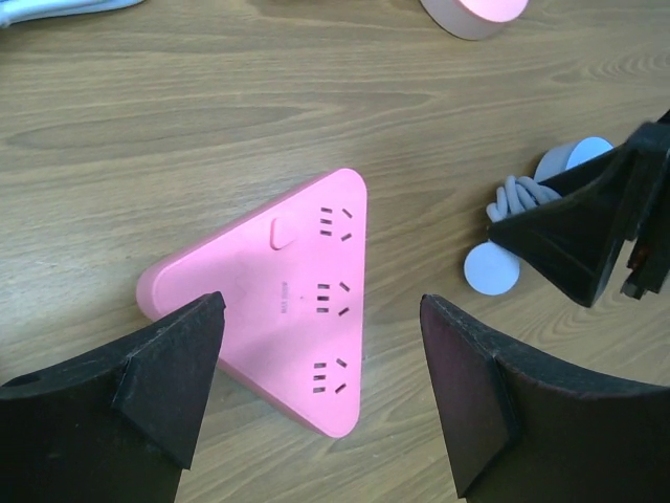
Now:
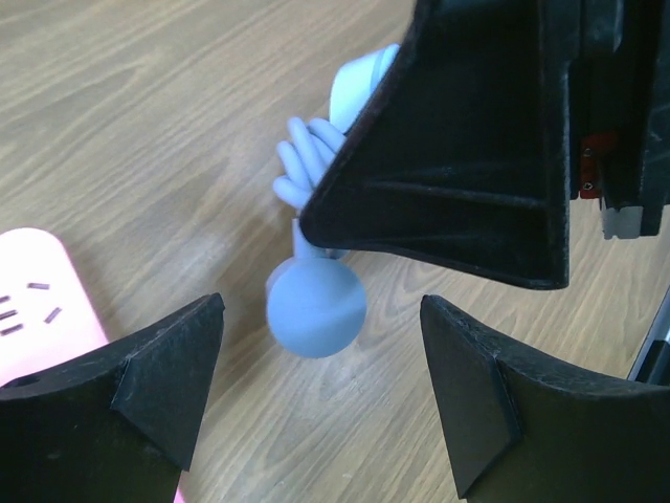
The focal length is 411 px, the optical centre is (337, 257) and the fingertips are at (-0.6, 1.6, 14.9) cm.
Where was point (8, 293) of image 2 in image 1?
[332, 208]
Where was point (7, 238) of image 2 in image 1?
[344, 172]
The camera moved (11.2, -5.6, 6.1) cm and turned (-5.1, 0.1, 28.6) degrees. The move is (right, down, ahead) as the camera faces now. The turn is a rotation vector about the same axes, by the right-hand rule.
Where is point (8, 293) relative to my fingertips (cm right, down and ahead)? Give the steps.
Same point in image 1: (332, 208)
Lens distortion: small
Without the rotation = (332, 208) rotated by (5.1, -0.1, -28.6) degrees = (299, 181)
Parallax in x = 299 - 8 = 291 px
Pixels from centre = 299 - 337 = -38 px
Depth = (focal length × move right - pixels from centre × move ahead) / parallax = (411 × 11.2 - (-38) × 6.1) / 291 = (4603.2 - (-231.8)) / 291 = 4835 / 291 = 16.6 cm
Right of the camera ≈ -13.5 cm
Down from the camera ≈ 1.5 cm
Offset = (right, down, depth) - fingertips = (-13.5, 1.5, 16.6) - (-0.6, 1.6, 14.9) = (-12.9, -0.1, 1.7) cm
Would the fingertips close on that exact spot? no
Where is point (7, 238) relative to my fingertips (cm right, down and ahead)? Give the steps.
Same point in image 1: (344, 172)
Lens distortion: small
Without the rotation = (344, 172) rotated by (5.1, -0.1, -28.6) degrees = (292, 142)
Parallax in x = 292 - 7 = 285 px
Pixels from centre = 292 - 337 = -45 px
Depth = (focal length × move right - pixels from centre × move ahead) / parallax = (411 × 11.2 - (-45) × 6.1) / 285 = (4603.2 - (-274.5)) / 285 = 4877.7 / 285 = 17.1 cm
Right of the camera ≈ -13.9 cm
Down from the camera ≈ -0.8 cm
Offset = (right, down, depth) - fingertips = (-13.9, -0.8, 17.1) - (-0.6, 1.6, 14.9) = (-13.3, -2.4, 2.2) cm
Would the fingertips close on that exact spot? no
